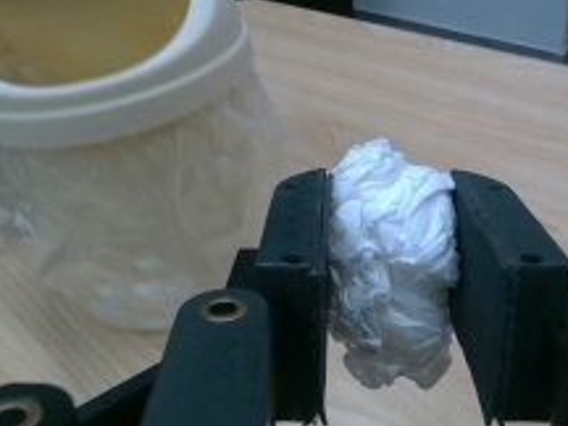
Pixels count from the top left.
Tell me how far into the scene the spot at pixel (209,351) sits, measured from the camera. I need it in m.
0.063 meters
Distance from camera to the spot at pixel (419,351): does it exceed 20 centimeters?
no
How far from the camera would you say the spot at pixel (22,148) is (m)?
0.230 meters
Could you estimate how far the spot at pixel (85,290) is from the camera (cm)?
28.0 centimeters
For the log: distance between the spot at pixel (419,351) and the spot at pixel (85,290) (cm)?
21.9 centimeters
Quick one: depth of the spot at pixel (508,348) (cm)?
7.4 centimeters
